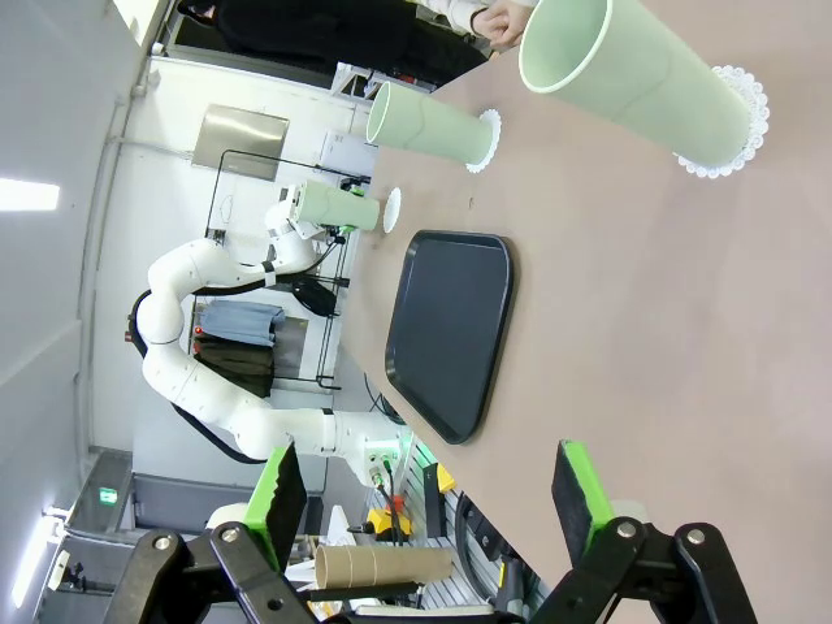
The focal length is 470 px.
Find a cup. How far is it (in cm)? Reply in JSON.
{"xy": [602, 55], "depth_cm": 19.8}
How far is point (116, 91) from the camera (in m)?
3.00
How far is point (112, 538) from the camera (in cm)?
298.0
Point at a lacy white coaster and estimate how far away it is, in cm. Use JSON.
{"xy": [741, 81], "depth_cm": 25.9}
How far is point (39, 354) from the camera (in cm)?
254.1
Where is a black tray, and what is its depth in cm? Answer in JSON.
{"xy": [458, 276], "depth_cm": 64.3}
